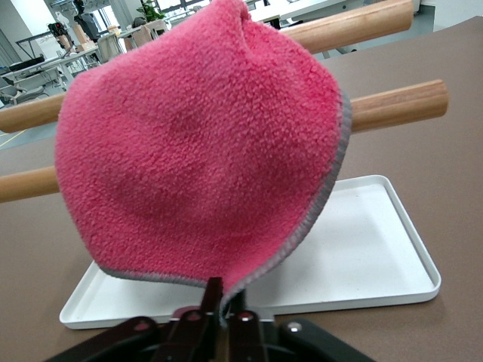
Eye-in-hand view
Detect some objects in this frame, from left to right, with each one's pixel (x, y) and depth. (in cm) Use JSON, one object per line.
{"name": "white tray", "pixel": [364, 250], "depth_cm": 17.8}
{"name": "wooden rod", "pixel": [388, 16], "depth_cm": 12.8}
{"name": "wooden rod", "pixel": [428, 100], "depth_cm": 11.2}

